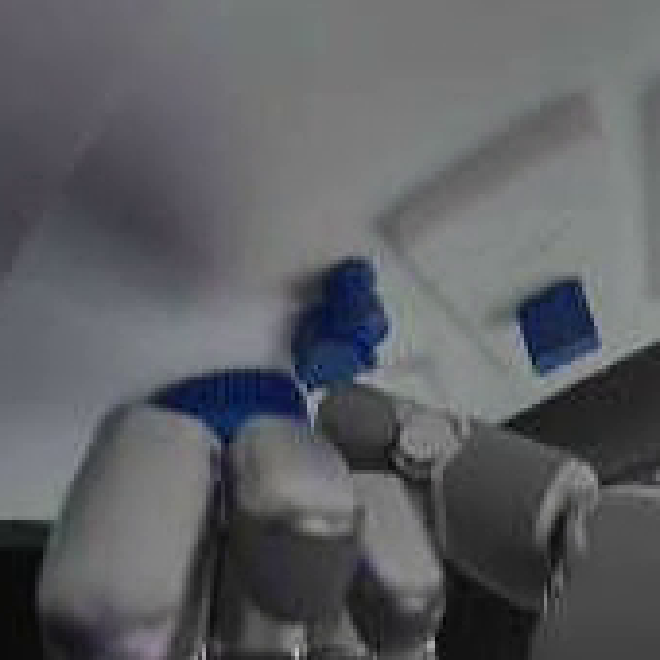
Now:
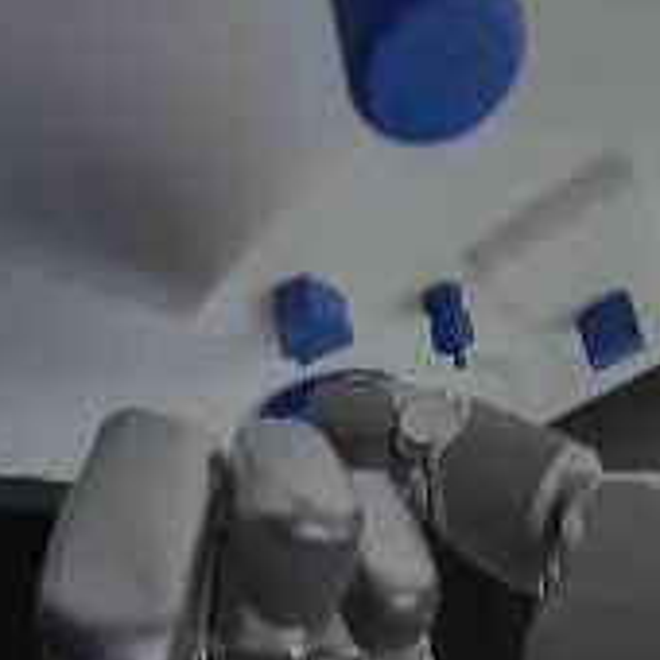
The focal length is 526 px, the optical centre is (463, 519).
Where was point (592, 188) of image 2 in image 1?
[544, 139]
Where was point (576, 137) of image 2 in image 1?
[527, 70]
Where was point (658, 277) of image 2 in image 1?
[615, 263]
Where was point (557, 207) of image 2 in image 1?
[499, 163]
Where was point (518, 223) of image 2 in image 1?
[449, 183]
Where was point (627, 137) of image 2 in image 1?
[590, 77]
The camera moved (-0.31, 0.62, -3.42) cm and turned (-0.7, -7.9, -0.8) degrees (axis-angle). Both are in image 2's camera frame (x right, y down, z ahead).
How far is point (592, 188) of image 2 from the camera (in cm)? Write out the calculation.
Match in image 1: (544, 139)
Lens distortion: too large to triangulate
Depth by eye ≈ 13.5 cm
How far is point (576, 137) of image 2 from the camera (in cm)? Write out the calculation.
Match in image 1: (527, 70)
Lens distortion: too large to triangulate
Depth by eye ≈ 12.2 cm
